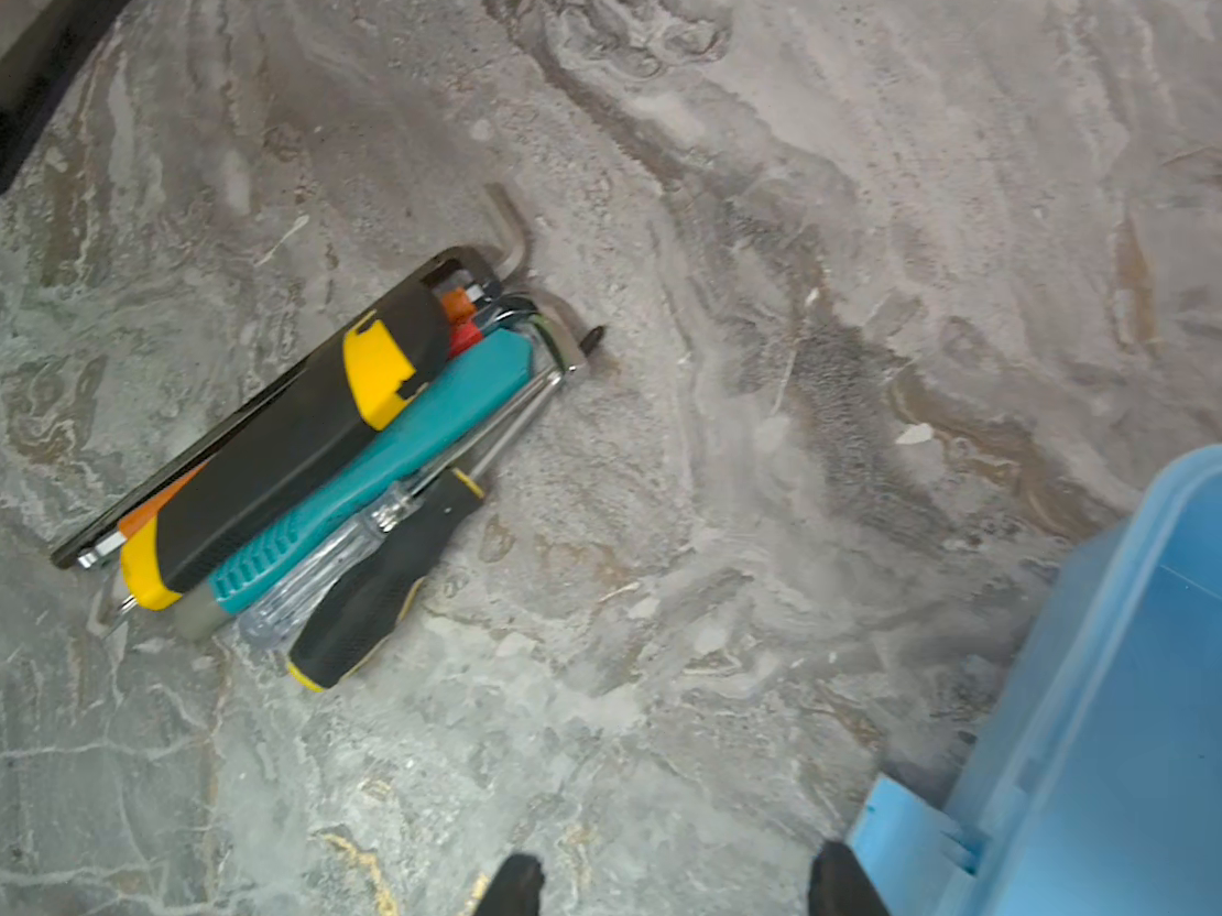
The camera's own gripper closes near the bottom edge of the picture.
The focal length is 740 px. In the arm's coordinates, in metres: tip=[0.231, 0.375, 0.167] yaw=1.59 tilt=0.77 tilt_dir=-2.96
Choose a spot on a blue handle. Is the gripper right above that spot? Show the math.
Blue handle: pixel (487, 372)
Spot straight below the gripper: (724, 781)
Gap right in the image ≈ -0.085 m
Gap up in the image ≈ 0.136 m
Image right, in the arm's axes = (cos(yaw), sin(yaw)) = (cos(1.59), sin(1.59)) = (-0.019, 1.000)
Image up, in the arm's axes = (-sin(yaw), cos(yaw)) = (-1.000, -0.019)
Move = gap right × image right + gap up × image up = -0.085 × (-0.019, 1.000) + 0.136 × (-1.000, -0.019) = (-0.134, -0.088) m
New position = tip + move = (0.231, 0.375) + (-0.134, -0.088) = (0.097, 0.287) m
Length of the move = √((-0.134)² + (-0.088)²) = 0.160 m
Lined up (within 0.02 m)? 0.160 ≥ 0.02, so no
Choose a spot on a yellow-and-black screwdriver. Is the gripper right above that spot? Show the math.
Yellow-and-black screwdriver: pixel (370, 598)
Spot straight below the gripper: (724, 781)
Gap right in the image ≈ -0.117 m
Gap up in the image ≈ 0.055 m
Image right, in the arm's axes = (cos(yaw), sin(yaw)) = (cos(1.59), sin(1.59)) = (-0.019, 1.000)
Image up, in the arm's axes = (-sin(yaw), cos(yaw)) = (-1.000, -0.019)
Move = gap right × image right + gap up × image up = -0.117 × (-0.019, 1.000) + 0.055 × (-1.000, -0.019) = (-0.053, -0.118) m
New position = tip + move = (0.231, 0.375) + (-0.053, -0.118) = (0.178, 0.257) m
Length of the move = √((-0.053)² + (-0.118)²) = 0.129 m
Lined up (within 0.02 m)? 0.129 ≥ 0.02, so no
